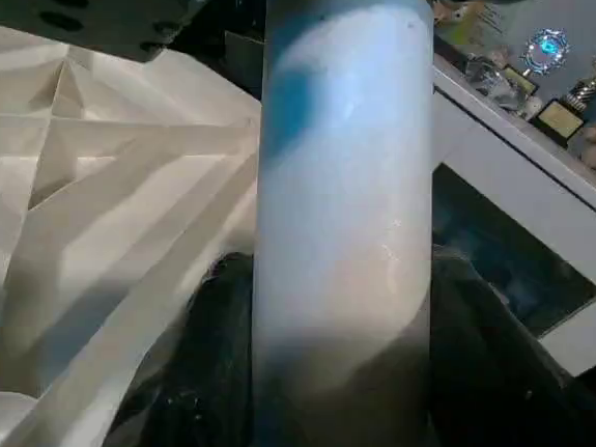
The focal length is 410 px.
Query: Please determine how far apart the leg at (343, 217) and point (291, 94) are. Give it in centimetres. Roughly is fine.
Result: Roughly 3 centimetres
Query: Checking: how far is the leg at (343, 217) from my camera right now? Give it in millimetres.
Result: Roughly 78 millimetres
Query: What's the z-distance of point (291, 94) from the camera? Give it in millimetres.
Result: Roughly 85 millimetres
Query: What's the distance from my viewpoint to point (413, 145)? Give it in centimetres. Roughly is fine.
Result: Roughly 8 centimetres
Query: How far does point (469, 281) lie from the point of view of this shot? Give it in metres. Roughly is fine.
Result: Roughly 0.08 metres
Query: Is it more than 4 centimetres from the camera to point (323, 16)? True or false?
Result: True
